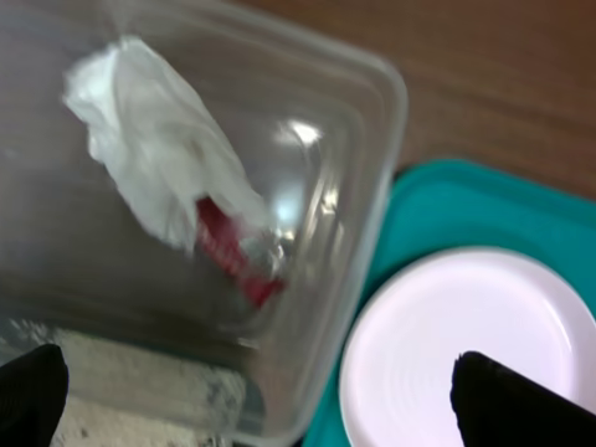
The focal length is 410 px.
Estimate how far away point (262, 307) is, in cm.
28.2
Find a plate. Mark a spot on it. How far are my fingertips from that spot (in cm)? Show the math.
Where the fingertips would meet: at (258, 367), depth: about 9.5 cm
Plate: at (477, 299), depth: about 28.6 cm
Ahead = object depth - fingertip depth = 28.6 - 9.5 = 19.1 cm
Right of the fingertips: about 15.4 cm
Down from the fingertips: about 2.0 cm
Total distance = sqrt(ahead^2 + right^2 + down^2) = sqrt(19.1^2 + 15.4^2 + 2.0^2) = 24.6 cm
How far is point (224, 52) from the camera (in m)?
0.277
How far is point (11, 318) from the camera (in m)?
0.273
